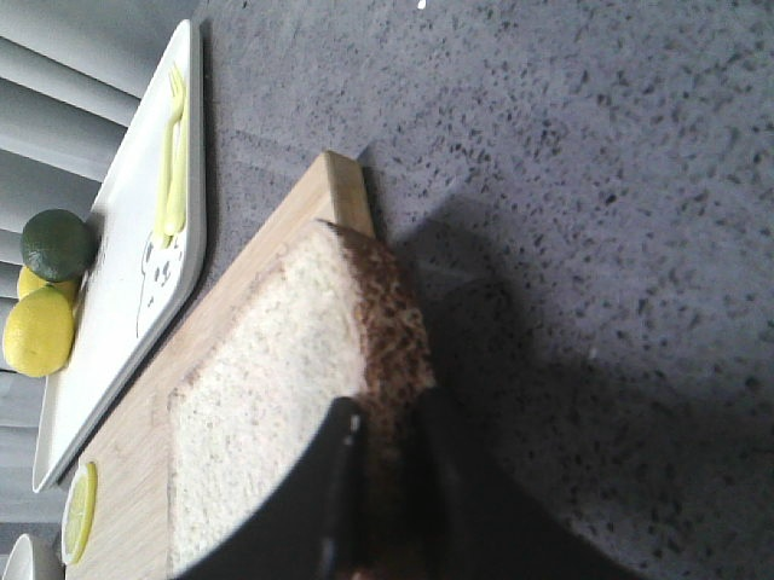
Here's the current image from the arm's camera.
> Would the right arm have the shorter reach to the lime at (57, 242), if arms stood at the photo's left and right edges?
no
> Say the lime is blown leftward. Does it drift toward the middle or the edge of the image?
the edge
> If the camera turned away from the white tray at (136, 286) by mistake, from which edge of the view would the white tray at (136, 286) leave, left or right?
left
